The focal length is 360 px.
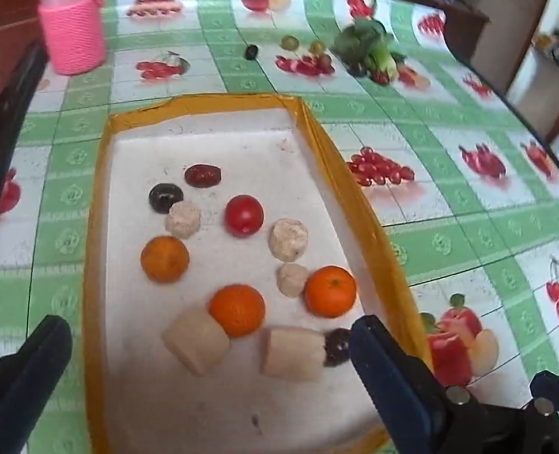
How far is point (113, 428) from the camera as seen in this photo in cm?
16.5

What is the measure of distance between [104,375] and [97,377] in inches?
0.59

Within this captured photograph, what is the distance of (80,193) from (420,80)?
20.87 inches

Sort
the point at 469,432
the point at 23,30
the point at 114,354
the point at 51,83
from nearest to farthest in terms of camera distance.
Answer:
the point at 469,432, the point at 114,354, the point at 51,83, the point at 23,30

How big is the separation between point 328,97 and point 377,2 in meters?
0.356

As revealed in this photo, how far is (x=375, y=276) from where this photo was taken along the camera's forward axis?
0.785 feet

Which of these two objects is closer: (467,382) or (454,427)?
(454,427)

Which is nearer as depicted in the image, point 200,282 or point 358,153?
point 200,282

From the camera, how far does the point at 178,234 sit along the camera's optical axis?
25.4cm

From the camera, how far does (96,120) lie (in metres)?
0.322

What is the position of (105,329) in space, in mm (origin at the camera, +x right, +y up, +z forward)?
(-108, -67, 199)

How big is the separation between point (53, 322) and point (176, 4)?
0.571 meters

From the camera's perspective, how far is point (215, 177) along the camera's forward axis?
0.288 m

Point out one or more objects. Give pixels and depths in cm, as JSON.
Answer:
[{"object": "red tomato", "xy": [243, 214], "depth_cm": 25.3}, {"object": "pink knit-covered jar", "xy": [70, 10], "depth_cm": 29.8}, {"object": "red date", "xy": [203, 174], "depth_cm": 28.3}]

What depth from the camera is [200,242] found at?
0.259 metres

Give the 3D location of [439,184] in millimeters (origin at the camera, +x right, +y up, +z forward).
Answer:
(179, 44, 361)

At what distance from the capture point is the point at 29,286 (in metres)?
0.205

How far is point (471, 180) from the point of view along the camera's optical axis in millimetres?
384
